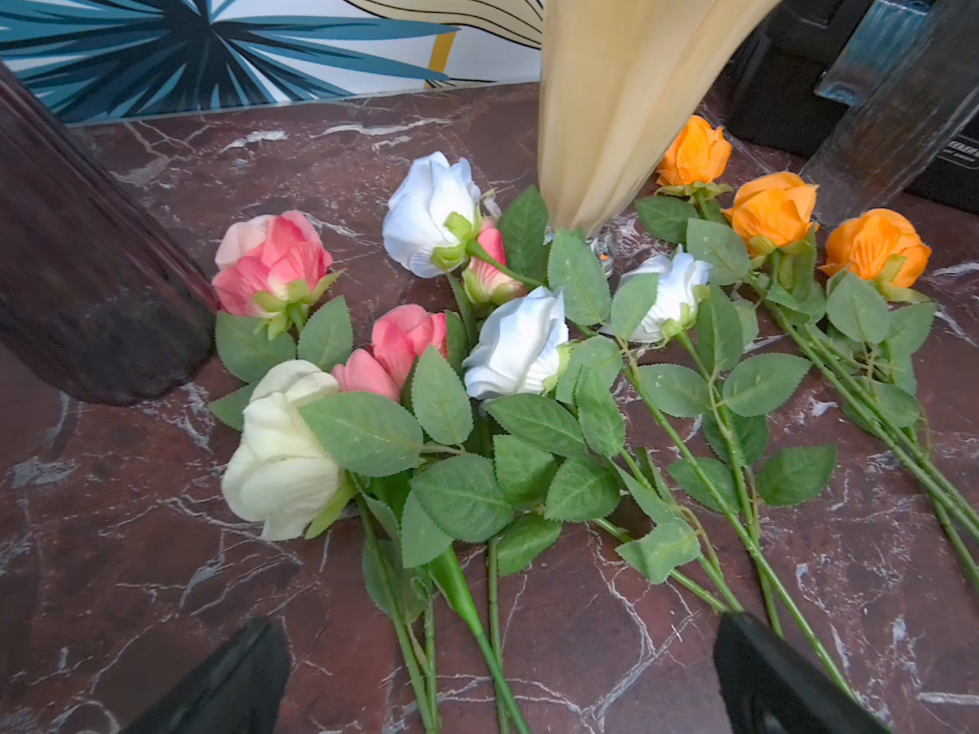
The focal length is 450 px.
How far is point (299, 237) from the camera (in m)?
0.309
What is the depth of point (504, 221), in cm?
32.1
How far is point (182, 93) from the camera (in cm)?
41.8
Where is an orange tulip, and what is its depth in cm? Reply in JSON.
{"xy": [876, 235], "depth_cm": 38.4}
